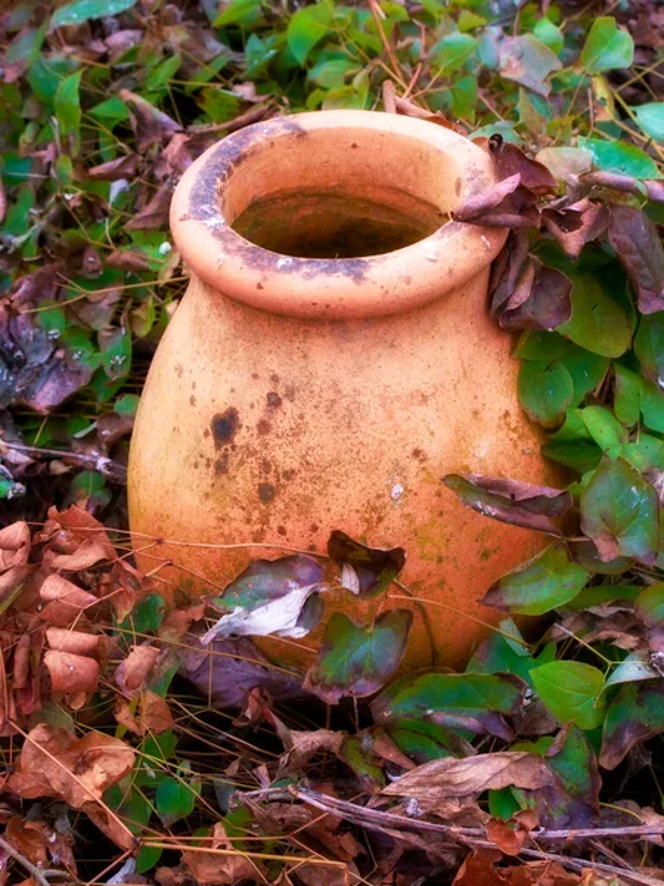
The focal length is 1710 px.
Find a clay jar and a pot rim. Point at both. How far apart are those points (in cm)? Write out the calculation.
Clay jar: at (334, 372), depth: about 93.1 cm
Pot rim: at (331, 276), depth: about 90.4 cm
Gap in the image plane: about 5.0 cm
Depth gap = 93.1 - 90.4 = 2.7 cm
Total distance = sqrt(gap in the image plane^2 + depth gap^2) = sqrt(5.0^2 + 2.7^2) = 5.7 cm
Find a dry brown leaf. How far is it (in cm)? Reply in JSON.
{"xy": [472, 775], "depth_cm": 91.2}
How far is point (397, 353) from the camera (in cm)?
93.3
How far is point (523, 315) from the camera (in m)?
0.965
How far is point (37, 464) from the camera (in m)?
1.250
